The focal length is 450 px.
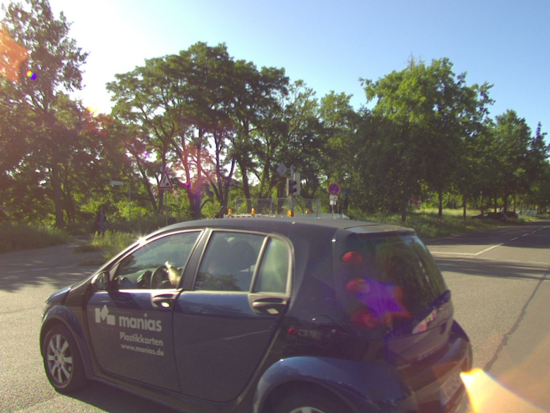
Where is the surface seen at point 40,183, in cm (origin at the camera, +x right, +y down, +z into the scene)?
(-2208, -212, 4029)

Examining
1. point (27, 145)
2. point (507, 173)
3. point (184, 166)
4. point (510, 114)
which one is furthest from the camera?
point (510, 114)

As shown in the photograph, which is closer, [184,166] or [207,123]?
[207,123]

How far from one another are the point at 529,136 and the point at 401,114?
2104 inches

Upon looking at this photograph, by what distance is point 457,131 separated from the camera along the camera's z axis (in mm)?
28382

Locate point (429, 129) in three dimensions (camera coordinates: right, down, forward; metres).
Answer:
(9.45, -4.58, 28.85)

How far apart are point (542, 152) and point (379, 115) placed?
4691 cm

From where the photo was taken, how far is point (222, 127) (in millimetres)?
35457

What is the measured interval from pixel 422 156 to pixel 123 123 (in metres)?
28.2

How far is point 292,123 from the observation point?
43.1 m

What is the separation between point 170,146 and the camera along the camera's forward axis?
41.7m

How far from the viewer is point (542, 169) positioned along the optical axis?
6956 centimetres

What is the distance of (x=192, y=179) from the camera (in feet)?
134

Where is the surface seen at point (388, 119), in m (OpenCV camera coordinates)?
(7.07, -5.32, 29.38)

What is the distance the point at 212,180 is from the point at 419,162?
2252 centimetres

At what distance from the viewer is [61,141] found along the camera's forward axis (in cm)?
2480

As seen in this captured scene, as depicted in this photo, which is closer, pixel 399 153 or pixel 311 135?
pixel 399 153

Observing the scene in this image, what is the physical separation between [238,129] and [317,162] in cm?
815

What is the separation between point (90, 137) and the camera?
93.4ft

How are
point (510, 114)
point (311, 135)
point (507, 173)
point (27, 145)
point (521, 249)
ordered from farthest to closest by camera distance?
point (510, 114) → point (507, 173) → point (311, 135) → point (27, 145) → point (521, 249)

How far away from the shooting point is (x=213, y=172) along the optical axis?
47019 mm

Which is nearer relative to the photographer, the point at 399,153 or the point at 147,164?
the point at 399,153

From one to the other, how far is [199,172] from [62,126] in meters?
13.8
